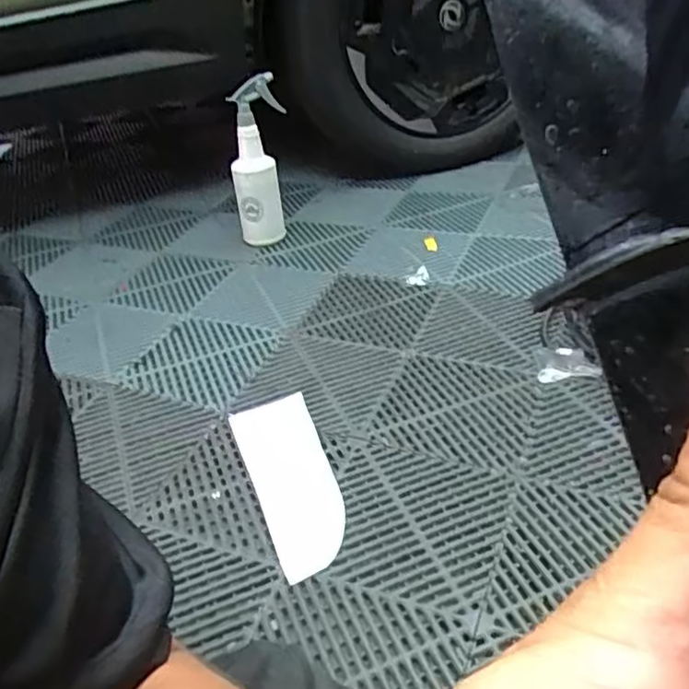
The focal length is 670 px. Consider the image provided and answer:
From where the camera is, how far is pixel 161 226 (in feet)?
4.763

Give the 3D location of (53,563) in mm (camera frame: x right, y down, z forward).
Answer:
(-108, 81, 247)

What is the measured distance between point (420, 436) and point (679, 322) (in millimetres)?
699

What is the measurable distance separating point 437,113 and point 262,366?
32.16 inches

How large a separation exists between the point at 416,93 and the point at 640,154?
142.0 centimetres

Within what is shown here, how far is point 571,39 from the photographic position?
16.8 centimetres

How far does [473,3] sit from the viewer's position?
1.393 metres

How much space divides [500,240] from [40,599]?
112.2 centimetres

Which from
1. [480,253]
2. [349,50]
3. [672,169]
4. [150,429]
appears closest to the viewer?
[672,169]

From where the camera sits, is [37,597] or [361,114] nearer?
[37,597]

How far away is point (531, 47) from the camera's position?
0.184 m

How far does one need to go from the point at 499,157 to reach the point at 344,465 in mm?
1038

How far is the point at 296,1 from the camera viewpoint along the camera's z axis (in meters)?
1.261

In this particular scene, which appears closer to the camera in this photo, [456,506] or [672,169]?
[672,169]

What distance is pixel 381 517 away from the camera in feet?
2.402

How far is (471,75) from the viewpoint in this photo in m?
1.530

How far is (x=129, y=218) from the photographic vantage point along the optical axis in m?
1.477

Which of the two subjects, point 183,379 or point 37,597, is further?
point 183,379

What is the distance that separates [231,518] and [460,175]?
3.430 feet

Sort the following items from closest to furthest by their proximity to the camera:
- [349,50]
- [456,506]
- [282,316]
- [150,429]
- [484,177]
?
[456,506], [150,429], [282,316], [349,50], [484,177]

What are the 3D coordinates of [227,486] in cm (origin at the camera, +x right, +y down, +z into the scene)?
(-13.8, 16.8, 78.8)

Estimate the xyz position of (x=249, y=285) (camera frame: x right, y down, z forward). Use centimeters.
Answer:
(-17.3, -10.8, 120.9)

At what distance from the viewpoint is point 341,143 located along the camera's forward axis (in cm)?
152.3
